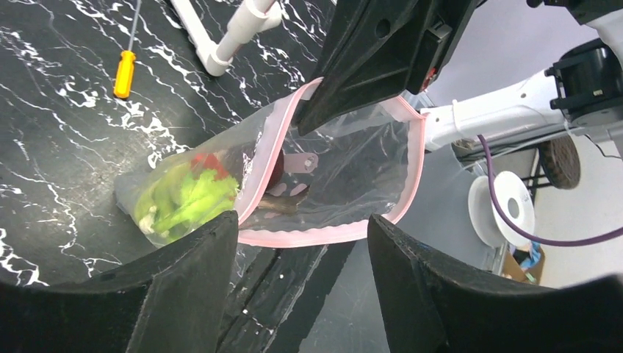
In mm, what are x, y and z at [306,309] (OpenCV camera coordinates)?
(2, 215, 527)

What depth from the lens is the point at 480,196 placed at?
852 mm

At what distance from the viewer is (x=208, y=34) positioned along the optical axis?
525 mm

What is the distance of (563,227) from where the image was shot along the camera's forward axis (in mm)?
2202

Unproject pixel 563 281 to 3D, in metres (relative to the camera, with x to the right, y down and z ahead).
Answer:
(1.713, 0.674, 2.080)

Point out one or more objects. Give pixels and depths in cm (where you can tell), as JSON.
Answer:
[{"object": "green leek", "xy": [184, 198]}, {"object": "zipper", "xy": [323, 235], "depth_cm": 20.8}]

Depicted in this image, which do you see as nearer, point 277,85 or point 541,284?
point 277,85

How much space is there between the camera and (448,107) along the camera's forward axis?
0.509m

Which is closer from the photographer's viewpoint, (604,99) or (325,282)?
(604,99)

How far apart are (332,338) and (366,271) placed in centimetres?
13.9

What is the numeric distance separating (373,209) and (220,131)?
1.078 feet

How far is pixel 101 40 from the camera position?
1.422 feet

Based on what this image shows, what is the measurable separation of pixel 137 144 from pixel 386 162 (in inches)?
13.41

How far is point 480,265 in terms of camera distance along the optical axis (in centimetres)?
83.4

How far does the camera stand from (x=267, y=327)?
0.487 m

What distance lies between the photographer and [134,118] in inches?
17.27

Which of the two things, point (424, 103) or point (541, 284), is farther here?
point (541, 284)

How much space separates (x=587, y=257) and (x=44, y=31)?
280.7 centimetres
